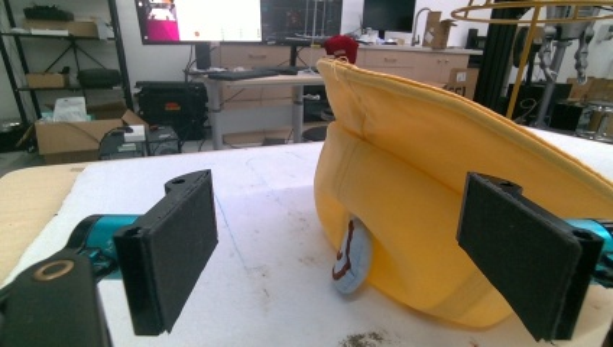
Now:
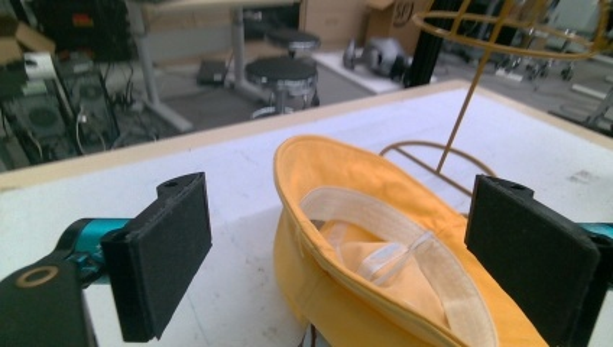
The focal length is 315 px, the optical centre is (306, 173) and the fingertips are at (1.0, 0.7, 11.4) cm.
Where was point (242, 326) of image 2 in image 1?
[279, 253]
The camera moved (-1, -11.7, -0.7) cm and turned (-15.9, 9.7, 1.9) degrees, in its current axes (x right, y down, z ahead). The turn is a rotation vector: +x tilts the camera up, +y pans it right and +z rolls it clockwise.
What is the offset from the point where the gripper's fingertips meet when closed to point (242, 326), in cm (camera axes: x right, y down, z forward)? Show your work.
Match in image 1: (279, 253)
Lens distortion: small
Corrected for the turn = (279, 253) rotated by (15.9, -9.7, -1.9) degrees = (227, 166)
Disparity in y = 166 - 326 = -160 px
Pixels from centre = 166 - 173 = -7 px
Depth = (focal length · move down - pixels from centre · move ahead) / disparity = (315 · (-11.7) - (-7) · (-0.7)) / (-160) = (-3685.5 - 4.9) / (-160) = -3690.4 / (-160) = 23.1 cm
Right of the camera = (x - centre x) · depth / focal length = (242 - 306) · 23.1 / 315 = -4.7 cm
Down from the camera = (y - centre y) · depth / focal length = (326 - 173) · 23.1 / 315 = 11.2 cm
Offset = (right, down, depth) - fingertips = (-4.7, 11.2, 23.1) - (1.0, 0.7, 11.4) = (-5.7, 10.5, 11.7) cm
Would closing now pinch that exact spot? no
